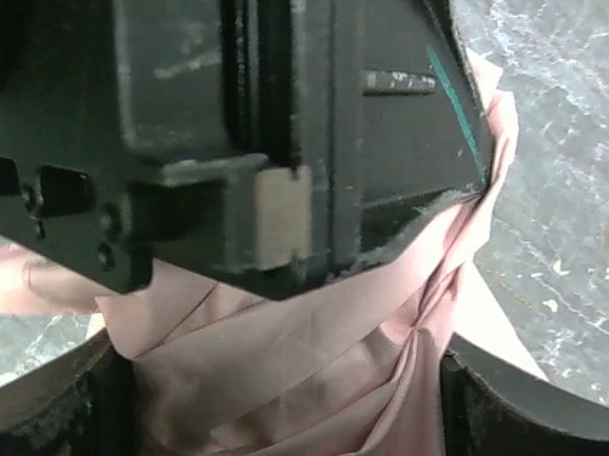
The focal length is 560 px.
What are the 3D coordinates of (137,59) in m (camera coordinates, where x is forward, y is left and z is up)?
(0.045, 0.014, 0.014)

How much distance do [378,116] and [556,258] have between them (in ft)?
1.04

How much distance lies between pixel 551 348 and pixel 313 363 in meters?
0.31

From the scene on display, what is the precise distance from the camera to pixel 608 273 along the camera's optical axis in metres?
0.38

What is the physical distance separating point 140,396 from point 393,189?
0.07 m

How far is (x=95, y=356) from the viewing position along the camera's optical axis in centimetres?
10.2

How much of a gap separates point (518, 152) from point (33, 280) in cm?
32.4

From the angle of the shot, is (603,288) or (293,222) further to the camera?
(603,288)

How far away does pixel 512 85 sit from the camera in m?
0.36

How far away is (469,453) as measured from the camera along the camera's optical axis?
9.0cm

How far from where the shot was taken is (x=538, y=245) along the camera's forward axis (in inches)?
14.28

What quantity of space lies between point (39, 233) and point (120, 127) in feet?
0.12

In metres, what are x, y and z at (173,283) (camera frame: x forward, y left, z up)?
(0.102, 0.024, -0.010)

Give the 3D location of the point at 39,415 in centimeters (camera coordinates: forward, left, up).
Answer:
(7.4, 3.6, -2.6)

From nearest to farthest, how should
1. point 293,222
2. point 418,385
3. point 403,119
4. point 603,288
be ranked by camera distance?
point 293,222
point 403,119
point 418,385
point 603,288

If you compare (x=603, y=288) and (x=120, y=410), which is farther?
(x=603, y=288)

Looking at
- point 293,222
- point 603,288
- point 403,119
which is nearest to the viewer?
point 293,222

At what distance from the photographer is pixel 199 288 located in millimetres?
102

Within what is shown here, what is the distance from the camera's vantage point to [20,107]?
6.1 cm

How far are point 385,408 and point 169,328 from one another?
46 millimetres

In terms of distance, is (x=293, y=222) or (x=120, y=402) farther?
(x=120, y=402)

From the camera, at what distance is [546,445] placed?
6.4cm

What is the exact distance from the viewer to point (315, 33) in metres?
0.05
